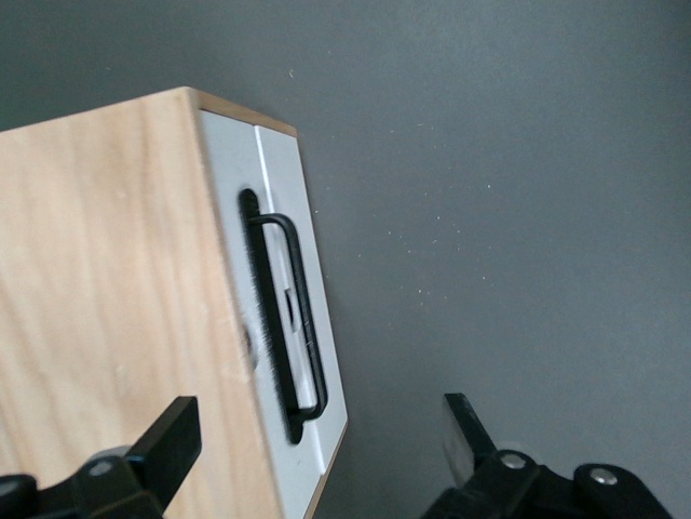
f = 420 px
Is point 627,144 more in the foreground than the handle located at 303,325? No
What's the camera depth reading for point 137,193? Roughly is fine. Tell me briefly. 0.27 m from the camera.
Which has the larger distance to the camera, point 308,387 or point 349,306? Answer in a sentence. Point 349,306 sits farther back.
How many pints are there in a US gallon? There are eight pints in a US gallon.
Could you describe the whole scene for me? A pale wooden box or cabinet with visible grain sits on the left, and its white front carries a black handle. The plain dark grey surface around it is dotted with small light specks. Two black gripper fingers with silver screws reach in from the bottom of the view.
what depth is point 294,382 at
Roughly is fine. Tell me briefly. Somewhere near 0.34 m.
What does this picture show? It shows a light wooden box or cabinet with a white front and a black handle on a grey surface, with black gripper fingers at the bottom edge.
